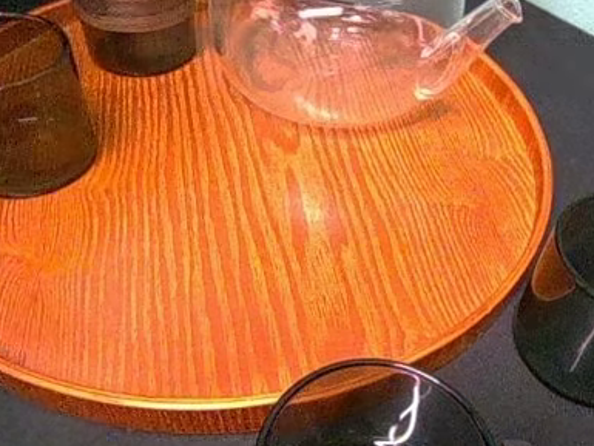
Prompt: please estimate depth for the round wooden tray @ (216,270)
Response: roughly 27.2cm

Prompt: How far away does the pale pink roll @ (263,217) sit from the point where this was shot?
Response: pale pink roll not found

